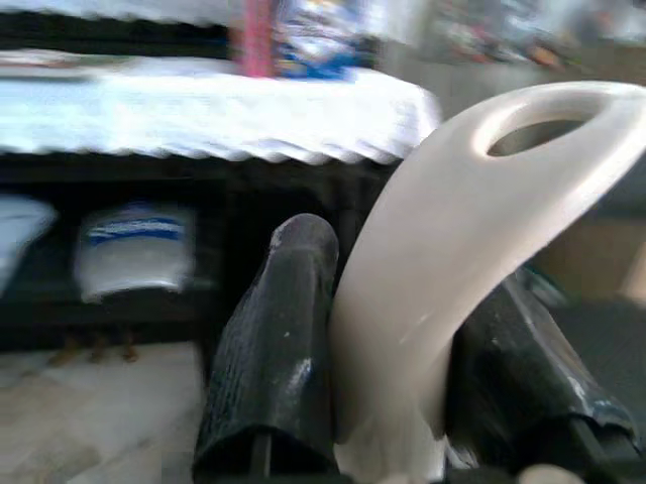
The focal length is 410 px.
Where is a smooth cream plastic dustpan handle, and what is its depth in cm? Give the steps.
Position in the image: (427, 236)
Edge pixels: (336, 379), (586, 82)
Apparent span = √((586 − 336)² + (379 − 82)²) = 388 px
Physical span ≈ 6.1 cm
Distance from the camera = focal length × physical span ÷ apparent span = 410 × 6.1 ÷ 388 = 6.4 cm
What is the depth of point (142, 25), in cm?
78.8
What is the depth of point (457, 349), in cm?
6.1
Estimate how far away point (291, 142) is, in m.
0.638
